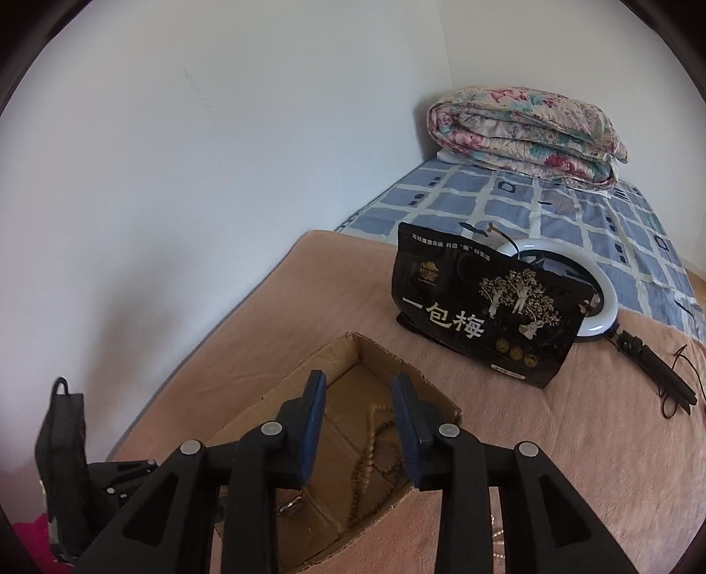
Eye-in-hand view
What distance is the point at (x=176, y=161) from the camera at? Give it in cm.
31.0 centimetres

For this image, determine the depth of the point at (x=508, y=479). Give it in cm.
6.2 centimetres

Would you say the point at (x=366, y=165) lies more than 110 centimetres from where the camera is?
no

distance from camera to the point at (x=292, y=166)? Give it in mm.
497 millimetres

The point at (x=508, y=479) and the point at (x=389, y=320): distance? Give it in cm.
33.6 centimetres

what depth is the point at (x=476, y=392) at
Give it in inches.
11.4 inches

